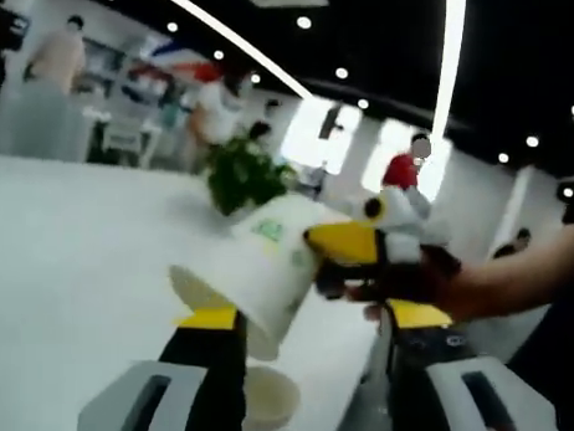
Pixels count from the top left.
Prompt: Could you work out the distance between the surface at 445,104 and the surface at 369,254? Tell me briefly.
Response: About 12.7 ft, straight-line.

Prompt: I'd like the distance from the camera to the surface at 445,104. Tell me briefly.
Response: 9.7 ft.

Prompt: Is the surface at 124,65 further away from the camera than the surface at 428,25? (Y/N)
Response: Y

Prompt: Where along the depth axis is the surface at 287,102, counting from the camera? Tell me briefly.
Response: It's about 20.0 ft away.

